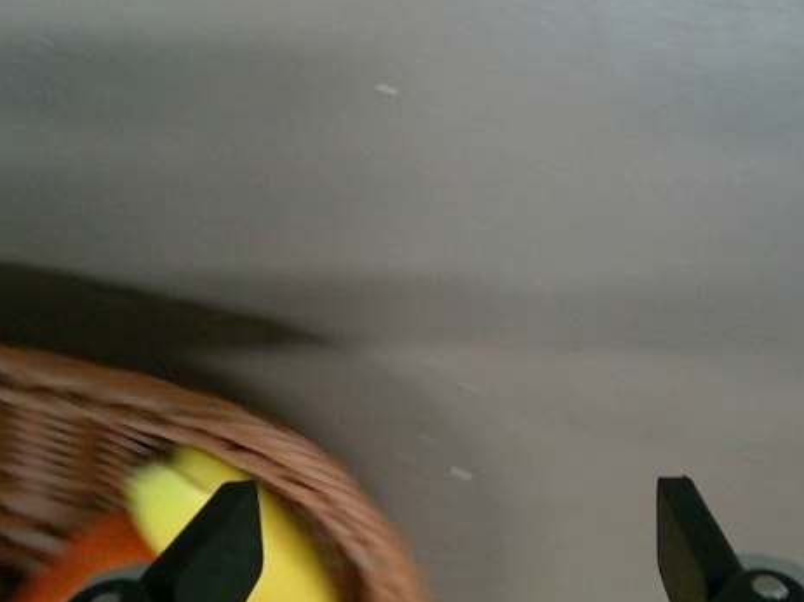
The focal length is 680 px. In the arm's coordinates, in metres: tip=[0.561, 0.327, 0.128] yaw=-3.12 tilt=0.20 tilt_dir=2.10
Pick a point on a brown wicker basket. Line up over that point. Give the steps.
Brown wicker basket: pixel (44, 430)
Spot straight below the gripper: (445, 302)
Error right in the image: about -0.163 m
Error up in the image: about -0.043 m
Image right, in the arm's axes = (cos(yaw), sin(yaw)) = (cos(-3.12), sin(-3.12)) = (-1.000, -0.022)
Image up, in the arm's axes = (-sin(yaw), cos(yaw)) = (0.022, -1.000)
Move = error right * image right + error up * image up = -0.163 * (-1.000, -0.022) + (-0.043) * (0.022, -1.000) = (0.162, 0.047) m
Goal = tip + move = (0.561, 0.327) + (0.162, 0.047) = (0.723, 0.374) m
Length of the move = sqrt(0.162^2 + 0.047^2) = 0.169 m
Lined up before the move (within 0.02 m)? 0.169 >= 0.02, so no
